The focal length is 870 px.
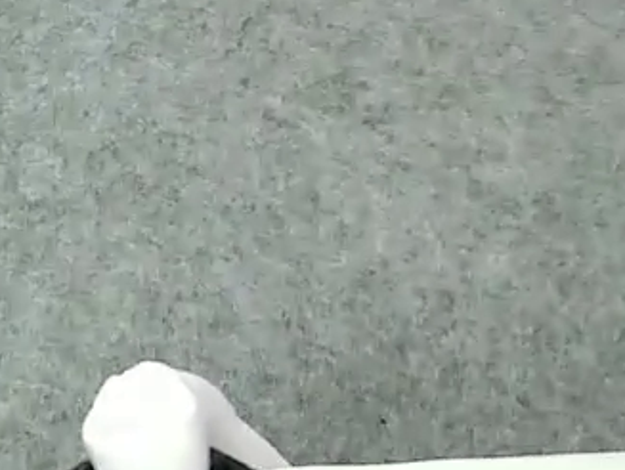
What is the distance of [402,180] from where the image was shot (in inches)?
10.17

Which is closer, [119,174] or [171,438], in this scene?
[171,438]

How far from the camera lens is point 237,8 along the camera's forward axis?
0.273 m

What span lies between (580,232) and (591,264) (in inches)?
0.40

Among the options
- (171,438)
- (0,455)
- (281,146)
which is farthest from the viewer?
(281,146)

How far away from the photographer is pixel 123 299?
0.746 ft

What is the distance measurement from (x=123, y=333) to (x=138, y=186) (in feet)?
0.143

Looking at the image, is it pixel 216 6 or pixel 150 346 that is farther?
pixel 216 6

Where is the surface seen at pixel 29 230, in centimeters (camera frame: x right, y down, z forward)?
(-7.7, -0.2, 23.0)

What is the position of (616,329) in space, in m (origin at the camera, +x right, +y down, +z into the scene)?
(0.083, 0.027, 0.251)

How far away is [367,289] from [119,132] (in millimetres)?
84

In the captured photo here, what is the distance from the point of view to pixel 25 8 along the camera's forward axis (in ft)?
0.851

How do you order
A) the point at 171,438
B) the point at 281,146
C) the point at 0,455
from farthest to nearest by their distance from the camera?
the point at 281,146
the point at 0,455
the point at 171,438

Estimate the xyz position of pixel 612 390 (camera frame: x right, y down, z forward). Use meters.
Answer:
(0.080, 0.042, 0.243)

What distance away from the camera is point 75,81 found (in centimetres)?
25.2

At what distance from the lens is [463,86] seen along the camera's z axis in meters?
0.275

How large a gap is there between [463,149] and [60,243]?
0.396ft

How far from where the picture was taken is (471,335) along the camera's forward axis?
0.796ft

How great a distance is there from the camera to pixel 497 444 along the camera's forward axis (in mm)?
232

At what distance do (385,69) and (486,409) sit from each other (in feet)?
0.349

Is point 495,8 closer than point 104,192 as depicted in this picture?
No

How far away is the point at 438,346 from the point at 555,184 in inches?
2.51

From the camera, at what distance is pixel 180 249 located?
0.236 meters
